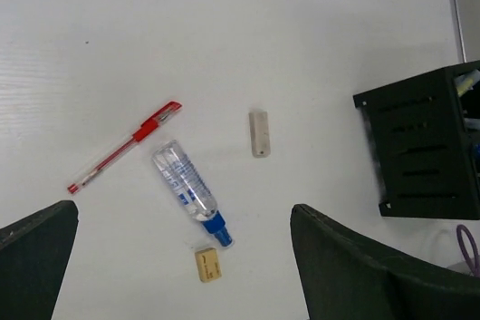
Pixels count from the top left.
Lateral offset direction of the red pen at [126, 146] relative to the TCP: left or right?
left

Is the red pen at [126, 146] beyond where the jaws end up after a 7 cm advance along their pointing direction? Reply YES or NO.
YES

